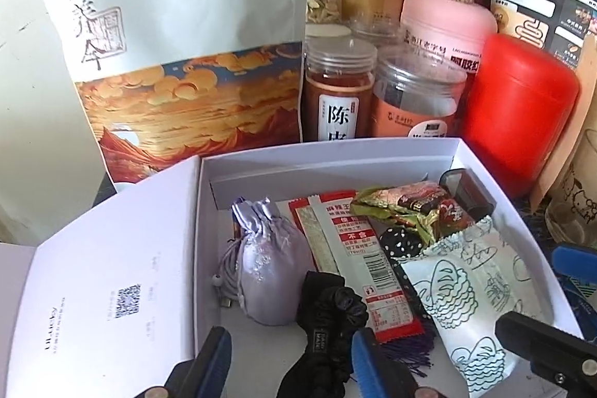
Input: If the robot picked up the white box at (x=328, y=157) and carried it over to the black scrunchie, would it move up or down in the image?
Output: down
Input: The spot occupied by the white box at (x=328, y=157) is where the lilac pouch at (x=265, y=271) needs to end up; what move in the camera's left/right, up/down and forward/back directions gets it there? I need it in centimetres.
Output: right: 4.4 centimetres, up: 8.6 centimetres and forward: 6.9 centimetres
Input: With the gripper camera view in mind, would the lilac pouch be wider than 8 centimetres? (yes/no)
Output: no
